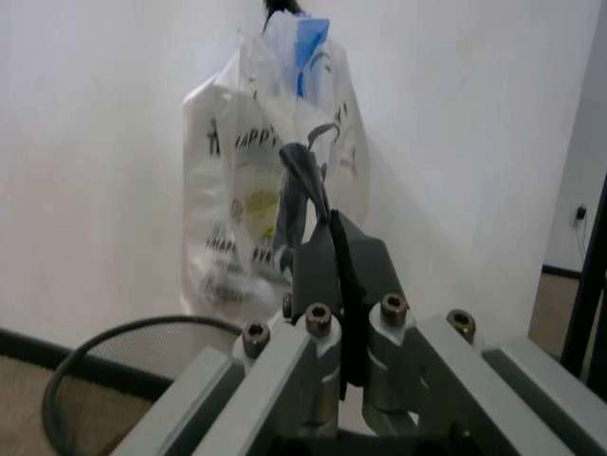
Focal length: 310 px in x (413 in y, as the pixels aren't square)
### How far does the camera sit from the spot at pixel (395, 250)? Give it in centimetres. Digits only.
57.1

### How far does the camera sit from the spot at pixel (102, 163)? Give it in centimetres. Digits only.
63.5

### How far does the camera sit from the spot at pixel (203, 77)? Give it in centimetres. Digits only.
58.4

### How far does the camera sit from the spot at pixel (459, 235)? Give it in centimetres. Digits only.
55.4

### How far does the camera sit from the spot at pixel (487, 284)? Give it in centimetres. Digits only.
55.8

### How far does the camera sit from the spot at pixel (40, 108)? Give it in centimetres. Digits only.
64.1

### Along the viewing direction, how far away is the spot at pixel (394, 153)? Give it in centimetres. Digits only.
55.3

